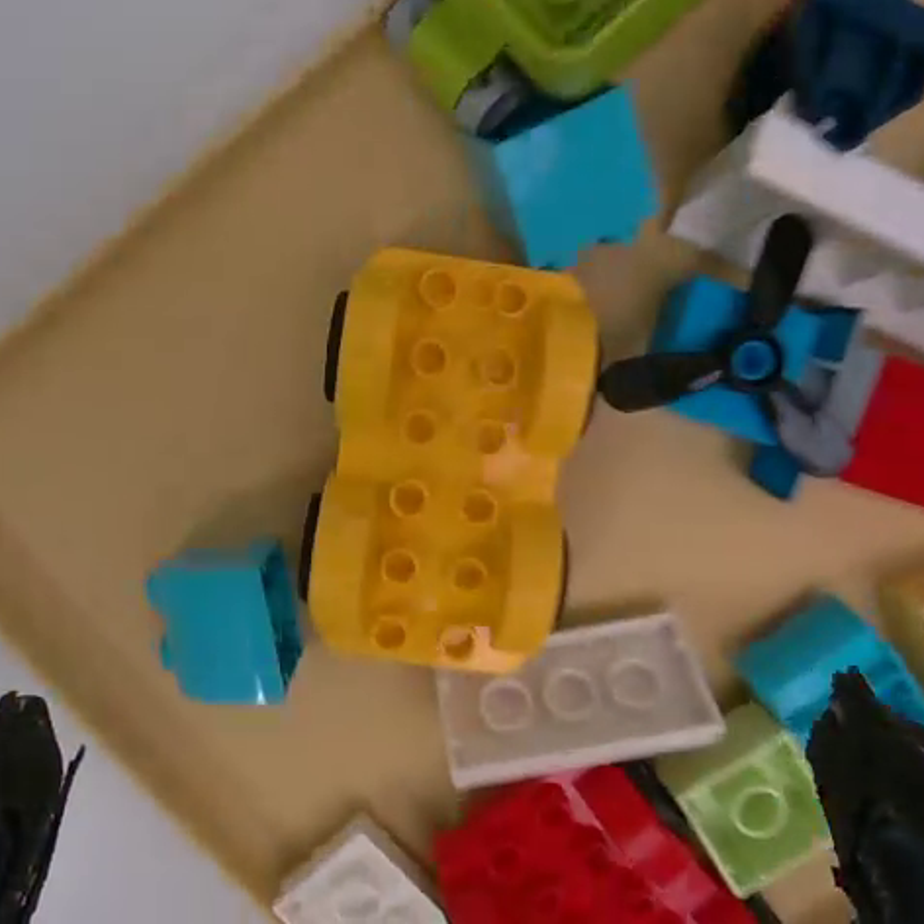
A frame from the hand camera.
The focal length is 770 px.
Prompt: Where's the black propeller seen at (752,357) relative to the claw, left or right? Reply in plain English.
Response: Should be right.

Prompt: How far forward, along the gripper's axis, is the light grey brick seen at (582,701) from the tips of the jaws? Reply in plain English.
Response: About 7.5 cm.

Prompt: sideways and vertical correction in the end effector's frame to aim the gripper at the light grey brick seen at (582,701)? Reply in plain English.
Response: Move the gripper 4.0 cm to the right and 6.5 cm down.

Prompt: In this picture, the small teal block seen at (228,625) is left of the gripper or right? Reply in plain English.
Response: The answer is left.

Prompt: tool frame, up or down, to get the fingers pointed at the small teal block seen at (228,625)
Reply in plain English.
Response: Move down.

